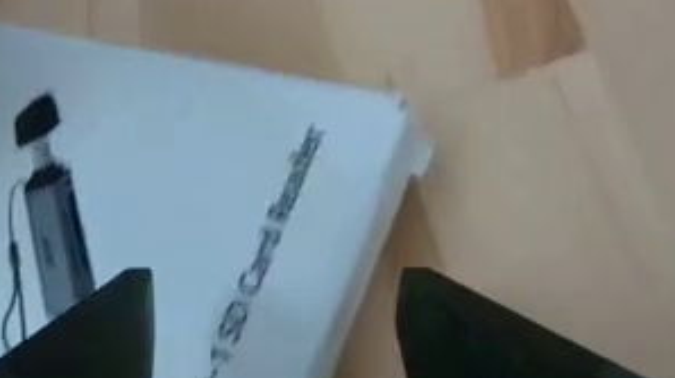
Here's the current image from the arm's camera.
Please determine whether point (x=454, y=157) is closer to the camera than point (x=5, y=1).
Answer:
yes
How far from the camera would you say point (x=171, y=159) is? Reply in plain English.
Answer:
The camera sees point (x=171, y=159) at a depth of 14.2 centimeters.
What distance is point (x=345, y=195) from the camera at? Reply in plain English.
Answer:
Point (x=345, y=195) lies at roughly 12.3 centimeters from the camera.
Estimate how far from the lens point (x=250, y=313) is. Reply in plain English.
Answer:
Measured from the camera, point (x=250, y=313) is 12.3 centimeters away.
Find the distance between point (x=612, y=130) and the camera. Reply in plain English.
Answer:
The z-distance from the camera to point (x=612, y=130) is 13.0 centimeters.
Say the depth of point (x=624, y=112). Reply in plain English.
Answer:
In camera coordinates, point (x=624, y=112) has a depth of 13.0 centimeters.
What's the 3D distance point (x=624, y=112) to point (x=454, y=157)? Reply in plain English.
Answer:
The Euclidean distance from point (x=624, y=112) to point (x=454, y=157) measures 2.8 centimeters.
